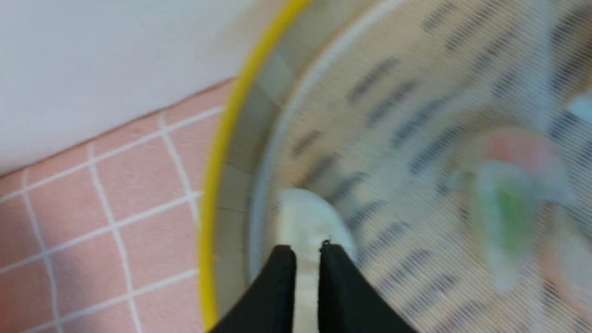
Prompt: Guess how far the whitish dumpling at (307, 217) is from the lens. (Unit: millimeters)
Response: Roughly 178 millimeters from the viewpoint.

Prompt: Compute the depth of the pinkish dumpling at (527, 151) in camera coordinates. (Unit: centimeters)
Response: It's about 15.3 centimeters away.

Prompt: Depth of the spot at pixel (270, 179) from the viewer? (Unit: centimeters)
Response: It's roughly 19.2 centimeters from the lens.

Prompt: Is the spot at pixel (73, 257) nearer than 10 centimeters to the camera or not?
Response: no

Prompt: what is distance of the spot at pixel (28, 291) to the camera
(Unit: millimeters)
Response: About 241 millimeters.

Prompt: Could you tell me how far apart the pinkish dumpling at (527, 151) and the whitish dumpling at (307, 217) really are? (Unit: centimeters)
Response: That's roughly 8.8 centimeters.

